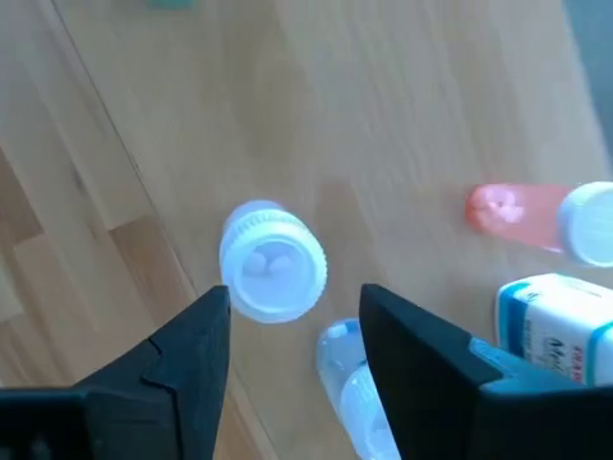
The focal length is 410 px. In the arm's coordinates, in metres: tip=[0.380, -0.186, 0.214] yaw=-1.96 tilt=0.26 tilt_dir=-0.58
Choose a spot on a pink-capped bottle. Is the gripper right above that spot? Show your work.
Pink-capped bottle: pixel (588, 221)
Going straight down, the gripper lands at: (294, 287)
Error right in the image ≈ 0.090 m
Error up in the image ≈ 0.020 m
Image right, in the arm's axes = (cos(yaw), sin(yaw)) = (cos(-1.96), sin(-1.96)) = (-0.379, -0.925)
Image up, in the arm's axes = (-sin(yaw), cos(yaw)) = (0.925, -0.379)
Move = error right * image right + error up * image up = 0.090 * (-0.379, -0.925) + 0.020 * (0.925, -0.379) = (-0.016, -0.091) m
Goal = tip + move = (0.380, -0.186) + (-0.016, -0.091) = (0.364, -0.277) m
Distance to move = sqrt((-0.016)^2 + (-0.091)^2) = 0.092 m
Lined up (within 0.02 m)? 0.092 >= 0.02, so no
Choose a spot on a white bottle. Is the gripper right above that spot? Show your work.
White bottle: pixel (579, 327)
Going straight down, the gripper lands at: (294, 287)
Error right in the image ≈ 0.107 m
Error up in the image ≈ -0.020 m
Image right, in the arm's axes = (cos(yaw), sin(yaw)) = (cos(-1.96), sin(-1.96)) = (-0.379, -0.925)
Image up, in the arm's axes = (-sin(yaw), cos(yaw)) = (0.925, -0.379)
Move = error right * image right + error up * image up = 0.107 * (-0.379, -0.925) + (-0.020) * (0.925, -0.379) = (-0.059, -0.091) m
Goal = tip + move = (0.380, -0.186) + (-0.059, -0.091) = (0.321, -0.277) m
Distance to move = sqrt((-0.059)^2 + (-0.091)^2) = 0.108 m
Lined up (within 0.02 m)? 0.108 >= 0.02, so no
